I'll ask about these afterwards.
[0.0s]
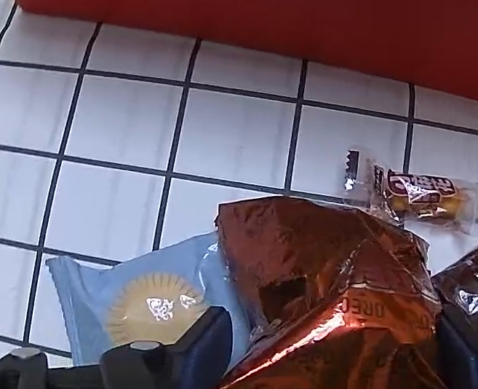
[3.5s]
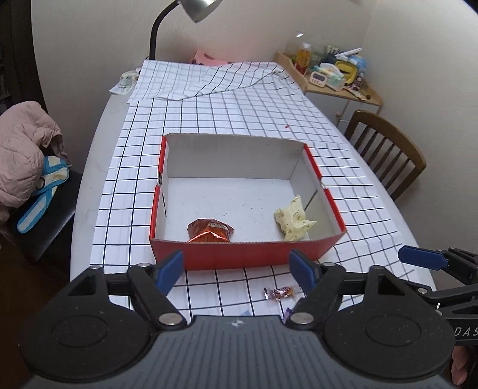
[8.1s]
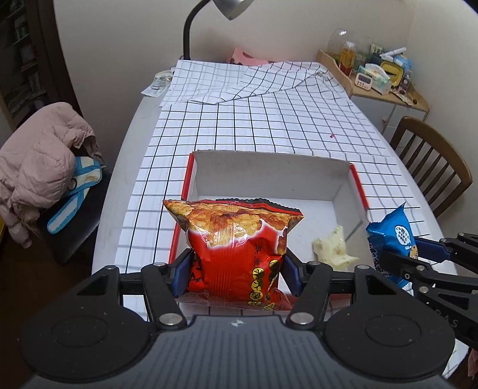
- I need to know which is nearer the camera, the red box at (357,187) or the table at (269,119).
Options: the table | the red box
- the red box
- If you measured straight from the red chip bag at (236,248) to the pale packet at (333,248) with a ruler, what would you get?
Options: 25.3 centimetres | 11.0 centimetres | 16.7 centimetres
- 25.3 centimetres
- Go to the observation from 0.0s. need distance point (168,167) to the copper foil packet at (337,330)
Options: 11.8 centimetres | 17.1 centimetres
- 11.8 centimetres
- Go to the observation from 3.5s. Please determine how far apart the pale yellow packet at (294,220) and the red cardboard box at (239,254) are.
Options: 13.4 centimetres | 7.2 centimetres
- 13.4 centimetres
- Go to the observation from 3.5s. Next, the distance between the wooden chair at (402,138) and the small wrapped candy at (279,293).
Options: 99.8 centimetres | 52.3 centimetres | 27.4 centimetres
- 99.8 centimetres
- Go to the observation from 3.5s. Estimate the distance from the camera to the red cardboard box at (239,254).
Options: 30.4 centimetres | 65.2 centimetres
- 30.4 centimetres
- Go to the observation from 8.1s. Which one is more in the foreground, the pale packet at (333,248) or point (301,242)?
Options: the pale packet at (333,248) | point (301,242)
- the pale packet at (333,248)
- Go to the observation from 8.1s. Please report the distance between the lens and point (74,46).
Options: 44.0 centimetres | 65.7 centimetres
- 65.7 centimetres
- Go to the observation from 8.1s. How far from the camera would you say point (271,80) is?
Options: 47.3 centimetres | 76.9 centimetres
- 76.9 centimetres
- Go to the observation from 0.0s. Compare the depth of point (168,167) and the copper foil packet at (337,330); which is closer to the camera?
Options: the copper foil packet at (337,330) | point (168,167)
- the copper foil packet at (337,330)
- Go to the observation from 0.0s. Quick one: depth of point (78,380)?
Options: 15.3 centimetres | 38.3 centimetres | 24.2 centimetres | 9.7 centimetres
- 9.7 centimetres
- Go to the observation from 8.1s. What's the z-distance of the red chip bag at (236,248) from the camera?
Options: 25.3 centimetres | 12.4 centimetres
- 12.4 centimetres
